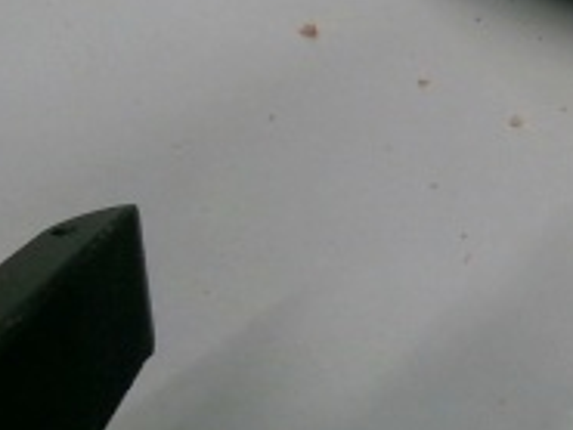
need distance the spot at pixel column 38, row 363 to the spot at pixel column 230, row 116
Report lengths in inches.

about 3.6 inches

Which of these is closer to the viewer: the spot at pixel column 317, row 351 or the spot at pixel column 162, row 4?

the spot at pixel column 317, row 351

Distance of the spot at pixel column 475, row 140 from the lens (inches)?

about 5.9 inches

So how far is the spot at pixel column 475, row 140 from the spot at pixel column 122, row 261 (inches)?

about 3.5 inches

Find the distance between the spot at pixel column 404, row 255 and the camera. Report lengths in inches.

about 5.3 inches

